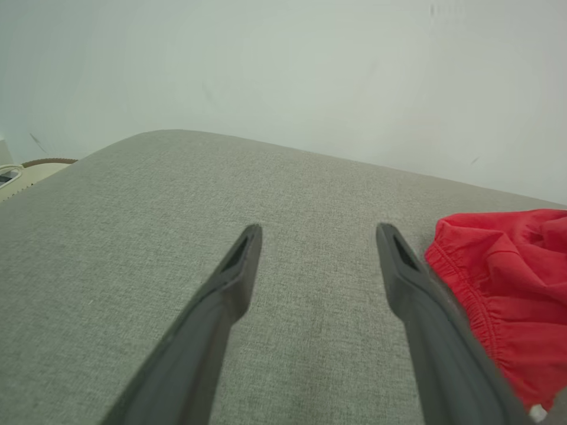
Estimate the distance from the camera to the spot at x=146, y=90.
A. 123 cm
B. 32 cm
C. 16 cm
D. 62 cm
D. 62 cm
Estimate the distance from the camera to the spot at x=279, y=153.
A. 42 cm
B. 20 cm
A. 42 cm
Estimate the distance from the camera to the spot at x=113, y=278.
A. 21 cm
B. 49 cm
C. 32 cm
D. 13 cm
A. 21 cm
Estimate the distance from the camera to the spot at x=123, y=129.
A. 67 cm
B. 97 cm
A. 67 cm
Estimate the distance from the camera to the spot at x=506, y=163.
A. 55 cm
B. 149 cm
C. 91 cm
A. 55 cm
